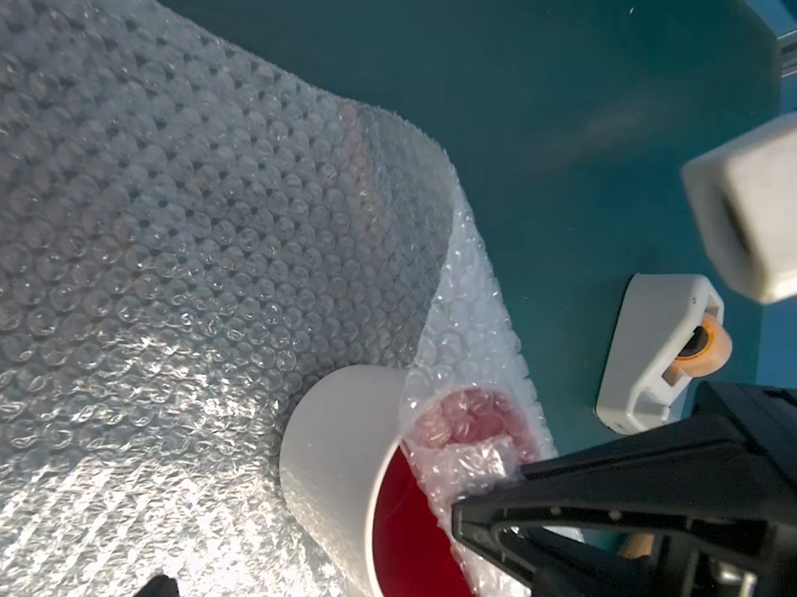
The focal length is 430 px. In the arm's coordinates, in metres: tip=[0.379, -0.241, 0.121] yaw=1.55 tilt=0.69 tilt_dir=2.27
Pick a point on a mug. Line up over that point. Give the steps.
Mug: pixel (333, 447)
Where the gripper would land: (231, 436)
Error right in the picture ~ 0.024 m
Error up in the picture ~ 0.004 m
Picture right, in the arm's axes = (cos(yaw), sin(yaw)) = (cos(1.55), sin(1.55)) = (0.021, 1.000)
Picture up, in the arm's axes = (-sin(yaw), cos(yaw)) = (-1.000, 0.021)
Move = error right * picture right + error up * picture up = 0.024 * (0.021, 1.000) + 0.004 * (-1.000, 0.021) = (-0.003, 0.024) m
Goal = tip + move = (0.379, -0.241) + (-0.003, 0.024) = (0.376, -0.217) m
Distance to move = sqrt((-0.003)**2 + 0.024**2) = 0.024 m
Lined up before moving (within 0.02 m)? 0.024 >= 0.02, so no
